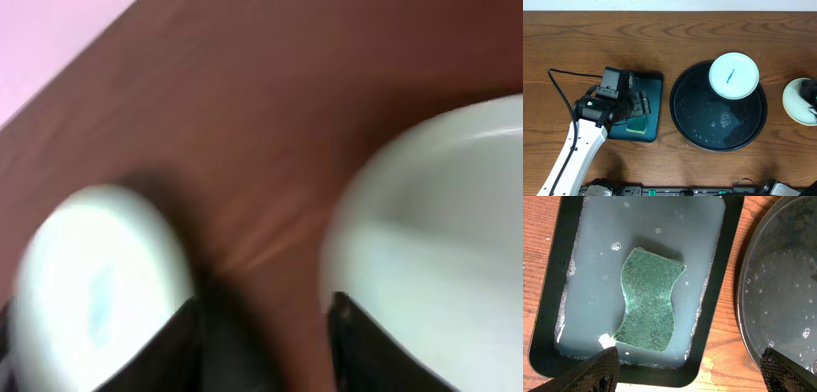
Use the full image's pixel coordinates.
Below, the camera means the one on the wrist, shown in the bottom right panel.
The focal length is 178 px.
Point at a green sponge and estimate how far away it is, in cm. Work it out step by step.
Position in the image: (648, 299)
Edges: (637, 348), (656, 254)
Size in pixels = √((656 - 637)² + (348 - 254)²) = 96 px
Real size ≈ 11.6 cm
Distance = focal length · real size / size in pixels = 178 · 11.6 / 96 = 21.5 cm
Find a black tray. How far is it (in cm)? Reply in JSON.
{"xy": [787, 305], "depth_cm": 29.3}
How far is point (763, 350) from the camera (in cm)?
29.3
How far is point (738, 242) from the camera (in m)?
0.261
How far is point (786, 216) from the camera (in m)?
0.269
